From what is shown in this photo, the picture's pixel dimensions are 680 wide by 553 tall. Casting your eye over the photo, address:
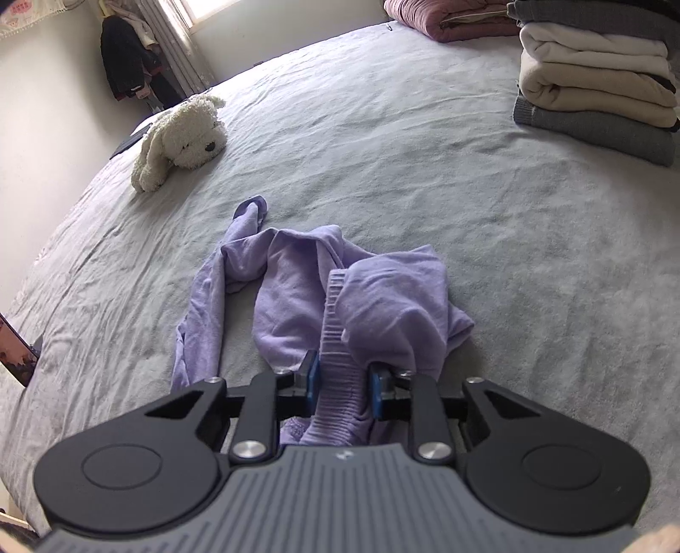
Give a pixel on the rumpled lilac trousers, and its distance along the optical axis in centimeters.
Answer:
[306, 298], 20.7 centimeters

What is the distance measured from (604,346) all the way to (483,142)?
0.237 m

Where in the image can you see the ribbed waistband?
[338,362]

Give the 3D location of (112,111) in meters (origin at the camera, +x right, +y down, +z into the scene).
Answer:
(-1.801, -1.336, 1.714)

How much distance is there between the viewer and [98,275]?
41.5cm

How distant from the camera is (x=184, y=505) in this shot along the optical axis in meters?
0.038

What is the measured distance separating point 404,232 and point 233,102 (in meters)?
0.815

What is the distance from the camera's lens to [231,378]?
0.215m

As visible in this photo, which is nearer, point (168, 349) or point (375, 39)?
point (168, 349)

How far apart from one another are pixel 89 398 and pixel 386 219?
0.363 m

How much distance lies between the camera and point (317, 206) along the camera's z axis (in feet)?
0.987

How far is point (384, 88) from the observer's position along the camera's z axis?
0.456 meters

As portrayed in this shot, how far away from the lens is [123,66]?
1519mm

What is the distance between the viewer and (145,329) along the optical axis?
0.282 metres

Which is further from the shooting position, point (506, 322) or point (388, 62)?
point (388, 62)

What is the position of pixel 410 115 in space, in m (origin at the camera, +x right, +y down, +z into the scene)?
(0.089, -0.216, 0.365)

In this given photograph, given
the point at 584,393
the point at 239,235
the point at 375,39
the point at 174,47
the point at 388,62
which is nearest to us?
the point at 584,393

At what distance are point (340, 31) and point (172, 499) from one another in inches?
100.67

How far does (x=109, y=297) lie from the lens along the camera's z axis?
35.1cm
